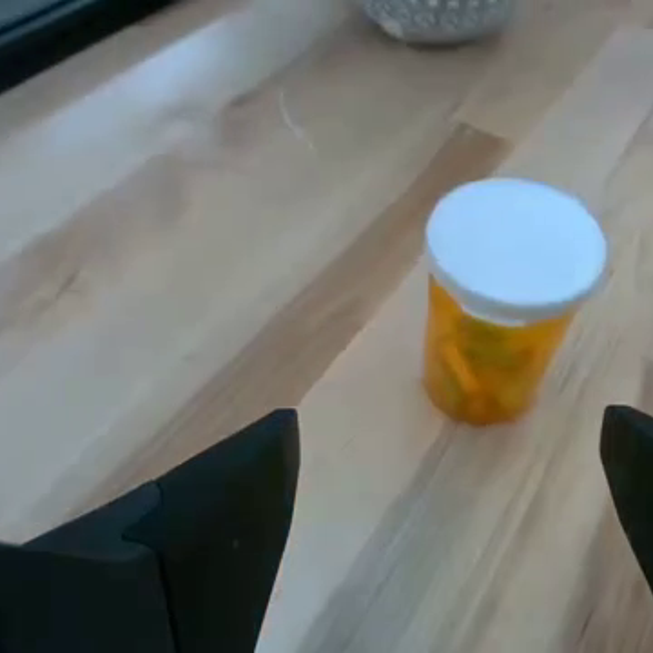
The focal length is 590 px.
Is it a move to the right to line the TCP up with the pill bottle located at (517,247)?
Yes.
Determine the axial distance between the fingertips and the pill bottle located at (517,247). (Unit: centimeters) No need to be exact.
That'd be 6 centimeters.
